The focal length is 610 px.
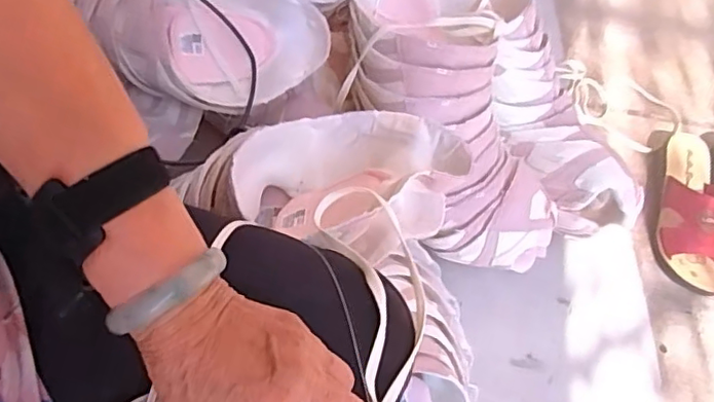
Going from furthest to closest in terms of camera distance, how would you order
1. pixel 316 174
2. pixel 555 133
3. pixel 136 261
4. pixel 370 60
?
pixel 555 133, pixel 370 60, pixel 316 174, pixel 136 261

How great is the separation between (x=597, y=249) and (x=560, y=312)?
0.096 m

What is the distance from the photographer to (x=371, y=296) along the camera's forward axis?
15.41 inches

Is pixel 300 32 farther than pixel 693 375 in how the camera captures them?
No

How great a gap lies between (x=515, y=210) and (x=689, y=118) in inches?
17.08

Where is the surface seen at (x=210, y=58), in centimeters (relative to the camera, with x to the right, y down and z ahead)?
(-16.4, -15.7, 68.7)

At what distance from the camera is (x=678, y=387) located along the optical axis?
77.8cm

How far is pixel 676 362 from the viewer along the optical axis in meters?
0.793

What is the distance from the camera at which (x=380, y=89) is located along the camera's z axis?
0.674 metres

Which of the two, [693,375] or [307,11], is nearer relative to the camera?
[307,11]

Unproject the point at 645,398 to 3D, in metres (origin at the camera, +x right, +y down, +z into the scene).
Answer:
(0.353, 0.244, 0.759)

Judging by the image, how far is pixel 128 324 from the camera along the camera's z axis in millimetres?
282

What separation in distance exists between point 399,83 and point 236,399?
449mm

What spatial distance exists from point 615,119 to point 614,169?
23.9 cm

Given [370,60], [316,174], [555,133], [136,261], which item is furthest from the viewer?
[555,133]

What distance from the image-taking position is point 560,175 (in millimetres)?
748

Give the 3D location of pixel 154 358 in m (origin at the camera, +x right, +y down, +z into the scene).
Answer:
(-0.097, 0.075, 0.281)

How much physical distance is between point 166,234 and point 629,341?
68.5 centimetres

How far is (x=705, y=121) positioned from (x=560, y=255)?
1.171ft

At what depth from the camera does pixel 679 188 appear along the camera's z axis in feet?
2.747

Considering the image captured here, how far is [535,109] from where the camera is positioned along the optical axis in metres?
0.774

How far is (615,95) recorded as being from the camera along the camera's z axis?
0.957 metres

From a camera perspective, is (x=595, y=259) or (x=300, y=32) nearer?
(x=300, y=32)
